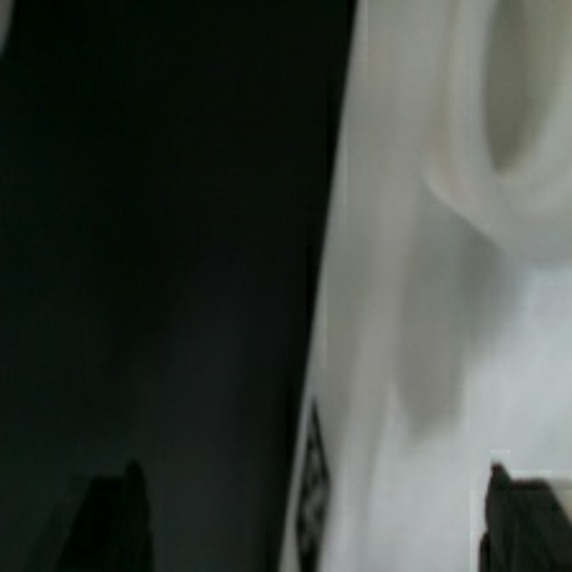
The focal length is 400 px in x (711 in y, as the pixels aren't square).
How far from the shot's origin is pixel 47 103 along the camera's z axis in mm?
97

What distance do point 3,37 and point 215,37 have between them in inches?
1.92

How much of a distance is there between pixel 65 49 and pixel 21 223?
0.03 metres

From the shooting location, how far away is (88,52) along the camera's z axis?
9.6cm

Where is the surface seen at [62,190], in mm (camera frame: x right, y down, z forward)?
(-57, -13, 101)

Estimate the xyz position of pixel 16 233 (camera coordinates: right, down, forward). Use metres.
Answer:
(-0.069, -0.007, 0.102)

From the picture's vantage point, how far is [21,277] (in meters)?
0.10

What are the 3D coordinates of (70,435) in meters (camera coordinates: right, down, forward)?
(-0.061, 0.024, 0.113)

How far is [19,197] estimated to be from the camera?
10.0 cm

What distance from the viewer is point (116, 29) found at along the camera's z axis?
0.10 meters

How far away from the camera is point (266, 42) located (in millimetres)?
100

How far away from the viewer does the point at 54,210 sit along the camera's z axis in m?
0.10

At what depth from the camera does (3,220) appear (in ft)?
0.33

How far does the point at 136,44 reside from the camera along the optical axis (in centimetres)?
9.7
